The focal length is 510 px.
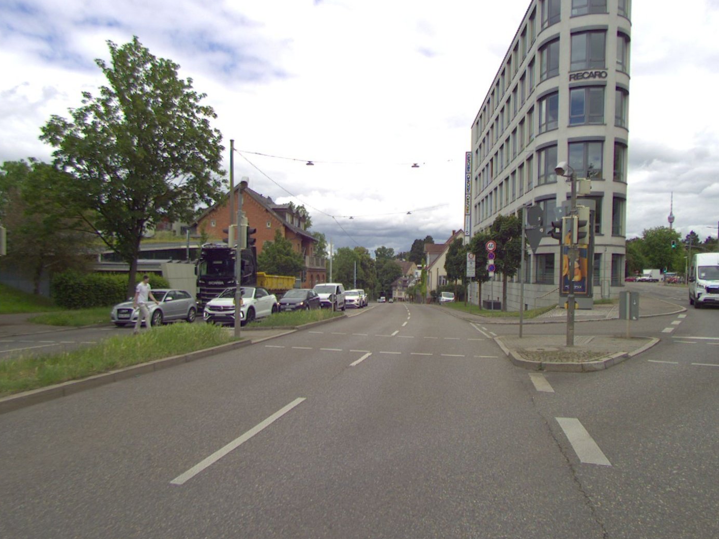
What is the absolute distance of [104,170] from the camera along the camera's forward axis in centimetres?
2014

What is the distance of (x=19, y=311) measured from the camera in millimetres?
23190

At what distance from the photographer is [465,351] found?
11.5 metres

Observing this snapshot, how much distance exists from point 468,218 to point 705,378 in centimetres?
6188

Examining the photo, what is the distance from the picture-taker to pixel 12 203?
2693cm

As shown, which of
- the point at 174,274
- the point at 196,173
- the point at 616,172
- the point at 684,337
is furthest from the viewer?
the point at 174,274

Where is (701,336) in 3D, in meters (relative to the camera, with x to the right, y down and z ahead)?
(8.97, 1.71, 13.75)

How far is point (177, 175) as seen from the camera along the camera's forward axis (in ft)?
78.4

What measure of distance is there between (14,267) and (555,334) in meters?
29.2

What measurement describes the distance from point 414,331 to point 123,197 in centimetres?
1445

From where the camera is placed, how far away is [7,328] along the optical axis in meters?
16.6

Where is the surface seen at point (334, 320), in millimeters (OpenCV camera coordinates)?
(-1083, 2125, 22289)

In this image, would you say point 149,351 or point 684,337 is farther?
point 684,337

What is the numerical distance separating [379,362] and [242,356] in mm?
2759

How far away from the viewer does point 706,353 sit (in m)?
10.4

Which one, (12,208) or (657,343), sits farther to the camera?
(12,208)

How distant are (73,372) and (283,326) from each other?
952 centimetres

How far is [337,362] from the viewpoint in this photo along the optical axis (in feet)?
31.4

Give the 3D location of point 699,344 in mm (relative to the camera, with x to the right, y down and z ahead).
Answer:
(7813, 1672, 12070)

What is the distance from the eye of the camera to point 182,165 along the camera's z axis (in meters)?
22.5

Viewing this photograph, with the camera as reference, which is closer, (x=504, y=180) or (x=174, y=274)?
(x=174, y=274)

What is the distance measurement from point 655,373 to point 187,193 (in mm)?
20286

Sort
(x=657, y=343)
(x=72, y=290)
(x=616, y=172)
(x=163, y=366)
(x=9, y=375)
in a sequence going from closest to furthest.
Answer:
(x=9, y=375) → (x=163, y=366) → (x=657, y=343) → (x=72, y=290) → (x=616, y=172)
